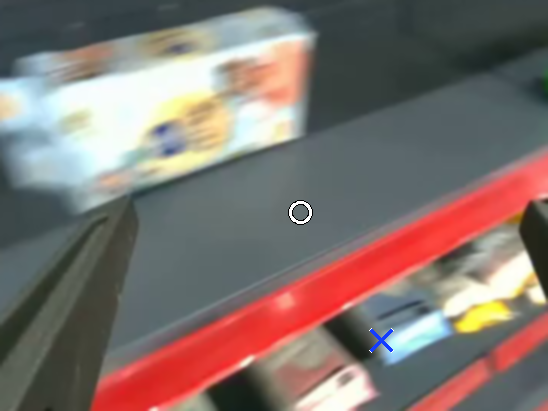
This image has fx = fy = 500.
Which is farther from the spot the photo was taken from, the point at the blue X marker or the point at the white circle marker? The point at the blue X marker.
